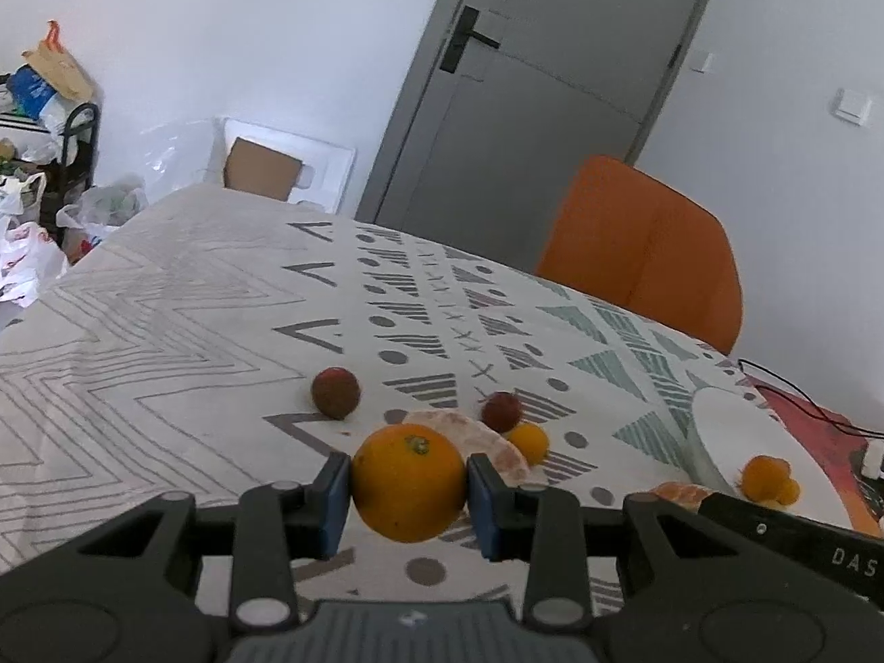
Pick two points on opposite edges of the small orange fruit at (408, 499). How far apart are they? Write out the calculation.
Physical size ≈ 3.3 cm
Edges: (408, 424), (408, 542)
Size in pixels = 542 - 424 = 118 px
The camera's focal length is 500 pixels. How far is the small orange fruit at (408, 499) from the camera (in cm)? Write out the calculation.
Depth = focal length * physical size / size in pixels = 500 * 3.3 / 118 = 14.0 cm
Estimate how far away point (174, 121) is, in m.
1.41
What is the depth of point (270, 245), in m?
0.39
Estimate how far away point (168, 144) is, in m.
1.33
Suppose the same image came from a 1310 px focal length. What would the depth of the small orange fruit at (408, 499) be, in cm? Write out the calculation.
Depth = focal length * physical size / size in pixels = 1310 * 3.3 / 118 = 36.6 cm
